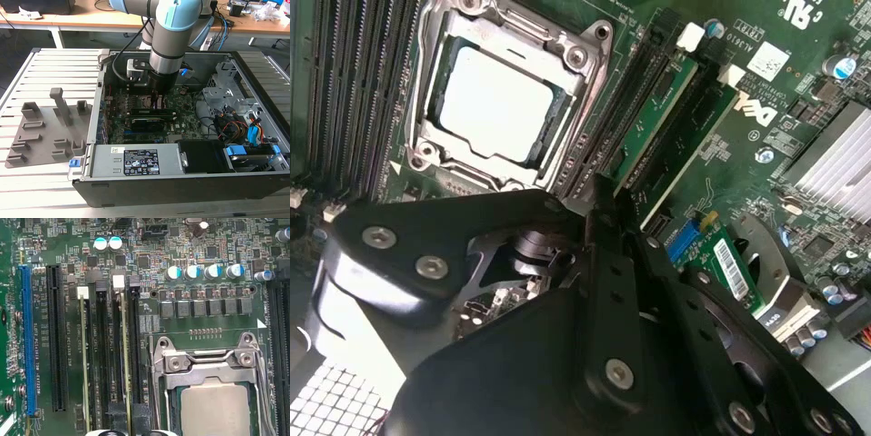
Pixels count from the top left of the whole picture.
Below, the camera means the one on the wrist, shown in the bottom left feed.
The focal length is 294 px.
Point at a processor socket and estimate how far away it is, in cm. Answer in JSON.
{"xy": [214, 411], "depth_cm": 18.2}
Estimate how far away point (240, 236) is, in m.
0.195
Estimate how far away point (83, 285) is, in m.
0.189
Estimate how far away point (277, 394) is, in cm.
19.1
